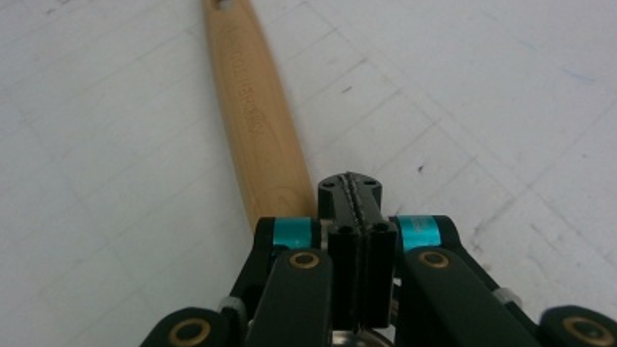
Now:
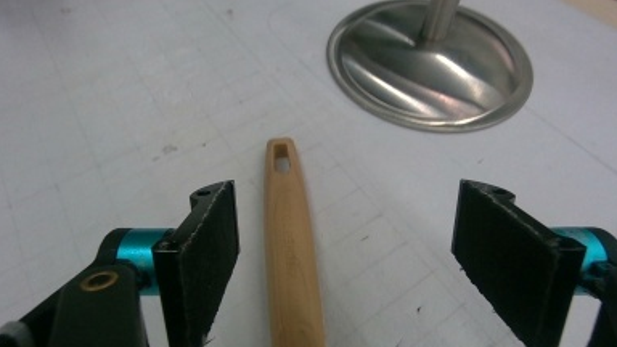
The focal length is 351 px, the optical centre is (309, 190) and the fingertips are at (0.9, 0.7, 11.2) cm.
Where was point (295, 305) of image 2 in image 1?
[266, 167]
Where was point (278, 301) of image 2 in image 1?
[245, 166]
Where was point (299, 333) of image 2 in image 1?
[278, 200]
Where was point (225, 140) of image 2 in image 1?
out of view
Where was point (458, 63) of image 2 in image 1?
out of view
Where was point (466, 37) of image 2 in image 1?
out of view
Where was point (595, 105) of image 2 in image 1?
out of view
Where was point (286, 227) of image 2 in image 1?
[239, 74]
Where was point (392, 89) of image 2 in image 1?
out of view
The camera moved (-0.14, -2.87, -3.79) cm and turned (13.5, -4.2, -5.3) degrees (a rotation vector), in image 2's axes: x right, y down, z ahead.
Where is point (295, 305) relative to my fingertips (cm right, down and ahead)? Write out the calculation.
Same point in image 1: (266, 167)
Lens distortion: small
Corrected for the turn = (266, 167) rotated by (-13.5, 4.2, 5.3) degrees = (290, 247)
Parallax in y = 247 - 305 = -58 px
Pixels from centre = 247 - 190 = 57 px
Depth = (focal length × move down - pixels from centre × move ahead) / parallax = (351 × (-2.87) - 57 × (-3.79)) / (-58) = (-1007.37 - (-216.03)) / (-58) = -791.34 / (-58) = 13.6 cm
Right of the camera = (x - centre x) × depth / focal length = (295 - 309) × 13.6 / 351 = -0.5 cm
Down from the camera = (y - centre y) × depth / focal length = (305 - 190) × 13.6 / 351 = 4.5 cm
Offset = (right, down, depth) - fingertips = (-0.5, 4.5, 13.6) - (0.9, 0.7, 11.2) = (-1.4, 3.8, 2.4) cm
Is that point where the fingertips would close? no
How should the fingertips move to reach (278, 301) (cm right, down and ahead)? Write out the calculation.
Same point in image 1: (245, 166)
Lens distortion: small
Corrected for the turn = (245, 166) rotated by (-13.5, 4.2, 5.3) degrees = (269, 244)
Parallax in y = 244 - 301 = -57 px
Pixels from centre = 244 - 190 = 54 px
Depth = (focal length × move down - pixels from centre × move ahead) / parallax = (351 × (-2.87) - 54 × (-3.79)) / (-57) = (-1007.37 - (-204.66)) / (-57) = -802.71 / (-57) = 14.1 cm
Right of the camera = (x - centre x) × depth / focal length = (278 - 309) × 14.1 / 351 = -1.2 cm
Down from the camera = (y - centre y) × depth / focal length = (301 - 190) × 14.1 / 351 = 4.5 cm
Offset = (right, down, depth) - fingertips = (-1.2, 4.5, 14.1) - (0.9, 0.7, 11.2) = (-2.1, 3.8, 2.9) cm
Is that point where the fingertips would close? no
